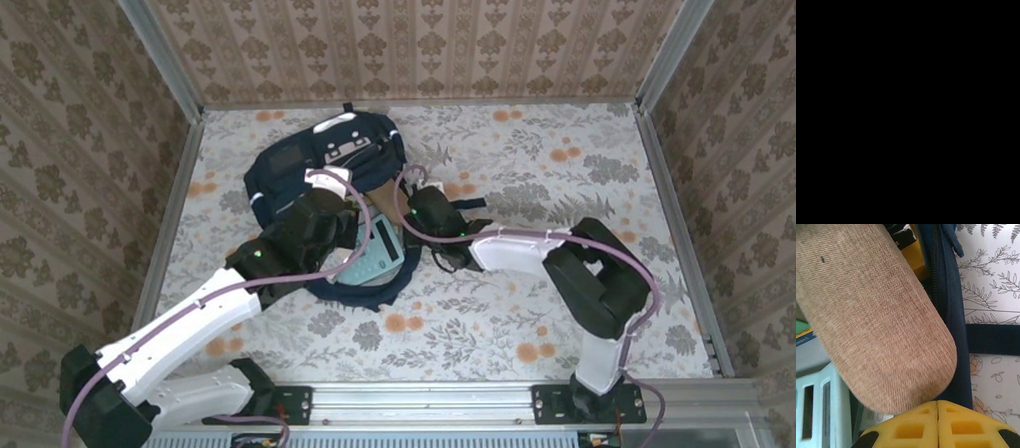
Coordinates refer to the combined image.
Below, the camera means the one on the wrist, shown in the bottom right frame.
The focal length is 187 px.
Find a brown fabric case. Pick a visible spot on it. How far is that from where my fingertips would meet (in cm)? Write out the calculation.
Where the fingertips would meet: pixel (937, 409), depth ≈ 9.3 cm
Brown fabric case: pixel (877, 319), depth ≈ 8.7 cm
Ahead = object depth − fingertip depth = 8.7 − 9.3 = -0.6 cm
Right of the fingertips ≈ -2.8 cm
Down from the fingertips ≈ -4.4 cm
Total distance = √(ahead² + right² + down²) = √((-0.6)² + (-2.8)² + (-4.4)²) = 5.2 cm
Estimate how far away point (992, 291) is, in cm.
16.6
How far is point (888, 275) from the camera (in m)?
0.087
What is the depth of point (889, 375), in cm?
8.9
